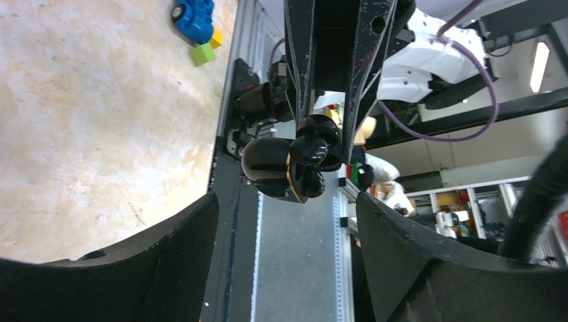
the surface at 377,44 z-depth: 17 cm
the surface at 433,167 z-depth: 432 cm
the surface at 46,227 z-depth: 25 cm
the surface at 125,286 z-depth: 6 cm
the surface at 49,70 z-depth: 28 cm
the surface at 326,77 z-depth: 23 cm
